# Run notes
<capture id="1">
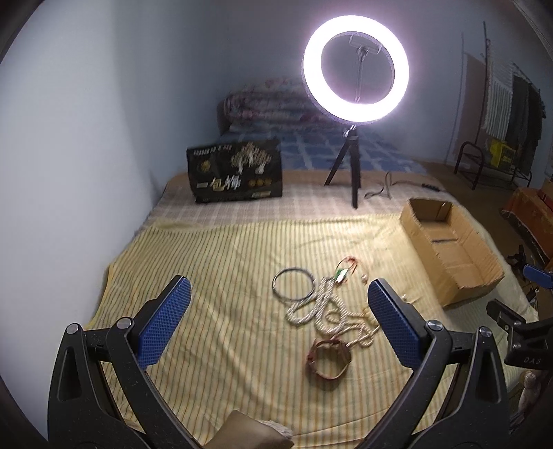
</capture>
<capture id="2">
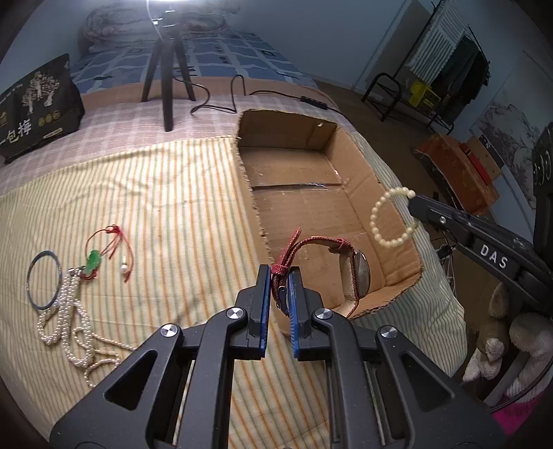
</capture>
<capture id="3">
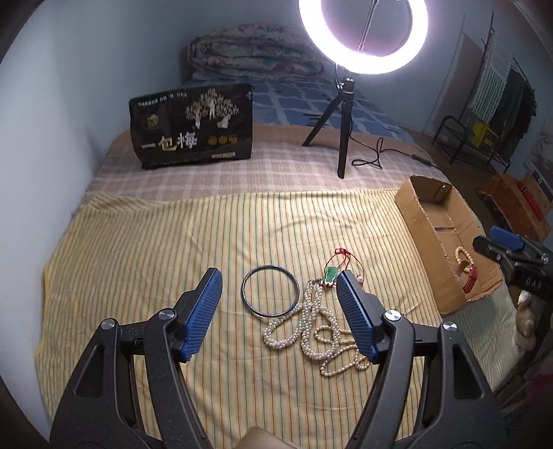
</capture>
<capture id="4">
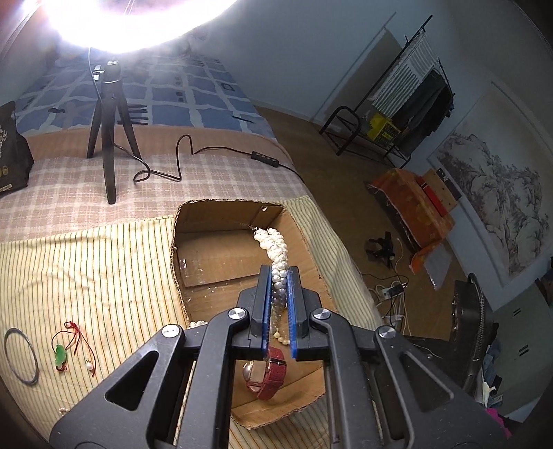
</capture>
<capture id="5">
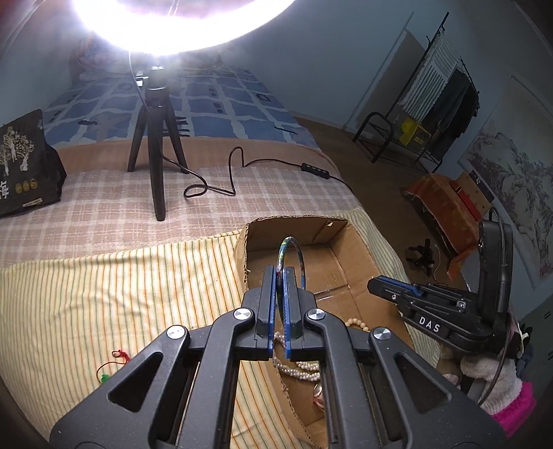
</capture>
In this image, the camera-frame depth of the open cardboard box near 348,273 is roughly 0.30 m.
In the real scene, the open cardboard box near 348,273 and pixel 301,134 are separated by 0.50 m, point to point.
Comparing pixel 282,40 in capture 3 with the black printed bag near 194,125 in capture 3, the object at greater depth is pixel 282,40 in capture 3.
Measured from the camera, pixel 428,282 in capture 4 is 1.29 m away.
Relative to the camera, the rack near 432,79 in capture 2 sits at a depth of 1.28 m.
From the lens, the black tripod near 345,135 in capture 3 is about 0.39 m away.
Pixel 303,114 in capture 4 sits 1.90 m from the camera.
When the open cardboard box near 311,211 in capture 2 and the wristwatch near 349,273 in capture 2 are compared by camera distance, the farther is the open cardboard box.
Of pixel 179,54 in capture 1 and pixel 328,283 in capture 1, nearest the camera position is pixel 328,283 in capture 1.
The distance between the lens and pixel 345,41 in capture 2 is 1.28 m.
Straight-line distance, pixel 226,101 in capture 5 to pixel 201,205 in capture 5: 0.53 m.
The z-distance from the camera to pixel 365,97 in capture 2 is 1.60 m.
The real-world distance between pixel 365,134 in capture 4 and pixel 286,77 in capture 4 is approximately 0.92 m.
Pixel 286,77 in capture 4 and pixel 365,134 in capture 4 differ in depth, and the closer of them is pixel 286,77 in capture 4.
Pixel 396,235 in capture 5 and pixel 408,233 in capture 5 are 0.15 m apart.
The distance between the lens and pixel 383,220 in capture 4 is 1.44 m.
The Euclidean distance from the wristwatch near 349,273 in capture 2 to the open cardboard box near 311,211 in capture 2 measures 0.16 m.
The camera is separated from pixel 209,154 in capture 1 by 0.49 m.
